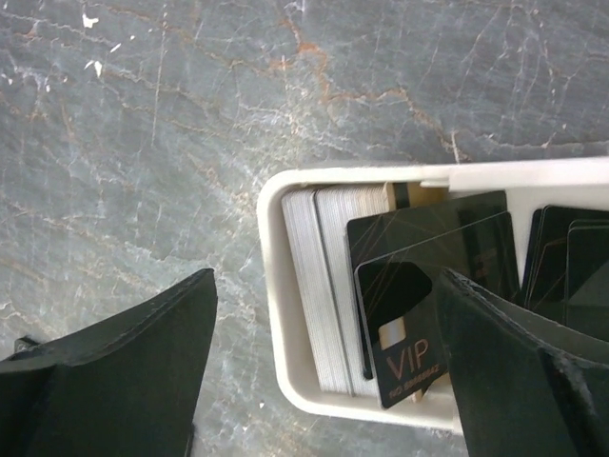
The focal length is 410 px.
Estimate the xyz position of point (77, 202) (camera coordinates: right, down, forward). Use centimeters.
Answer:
(-14.6, -1.7, 27.3)

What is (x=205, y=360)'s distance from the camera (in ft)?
0.45

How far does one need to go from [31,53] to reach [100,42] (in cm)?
5.4

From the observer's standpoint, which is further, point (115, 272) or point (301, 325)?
point (115, 272)

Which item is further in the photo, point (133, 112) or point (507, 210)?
point (133, 112)

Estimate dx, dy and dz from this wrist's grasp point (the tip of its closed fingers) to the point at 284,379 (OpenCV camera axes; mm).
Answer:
(-15, 45, 20)

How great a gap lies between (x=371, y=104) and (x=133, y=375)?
15.3 centimetres

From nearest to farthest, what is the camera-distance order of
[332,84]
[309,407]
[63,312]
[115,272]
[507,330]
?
[507,330]
[309,407]
[332,84]
[115,272]
[63,312]

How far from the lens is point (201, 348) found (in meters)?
0.13

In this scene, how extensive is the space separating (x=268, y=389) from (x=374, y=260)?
146 millimetres

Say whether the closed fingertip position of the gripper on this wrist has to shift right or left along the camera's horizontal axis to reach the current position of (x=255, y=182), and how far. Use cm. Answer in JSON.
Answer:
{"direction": "left", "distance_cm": 3.3}

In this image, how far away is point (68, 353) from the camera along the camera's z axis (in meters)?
0.08

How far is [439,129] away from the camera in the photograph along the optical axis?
18.4 centimetres

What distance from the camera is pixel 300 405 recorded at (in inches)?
6.66

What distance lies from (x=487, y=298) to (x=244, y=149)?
15.2 cm

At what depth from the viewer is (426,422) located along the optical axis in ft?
0.49

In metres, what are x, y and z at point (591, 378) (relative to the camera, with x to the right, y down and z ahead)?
(0.043, 0.023, 0.059)

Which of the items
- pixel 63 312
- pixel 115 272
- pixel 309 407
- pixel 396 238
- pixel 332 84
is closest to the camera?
pixel 396 238

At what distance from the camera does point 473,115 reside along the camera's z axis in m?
0.18

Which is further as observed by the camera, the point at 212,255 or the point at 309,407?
the point at 212,255

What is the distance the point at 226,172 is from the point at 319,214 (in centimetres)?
9.2

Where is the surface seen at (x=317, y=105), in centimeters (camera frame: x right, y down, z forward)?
(0.7, -6.0, 20.2)

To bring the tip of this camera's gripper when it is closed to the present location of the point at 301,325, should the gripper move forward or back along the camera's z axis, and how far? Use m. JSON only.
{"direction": "forward", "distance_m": 0.020}

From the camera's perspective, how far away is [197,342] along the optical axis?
0.13m

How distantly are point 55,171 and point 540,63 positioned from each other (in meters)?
0.28

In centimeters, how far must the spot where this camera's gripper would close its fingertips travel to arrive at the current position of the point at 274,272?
2.2

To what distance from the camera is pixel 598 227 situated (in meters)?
0.16
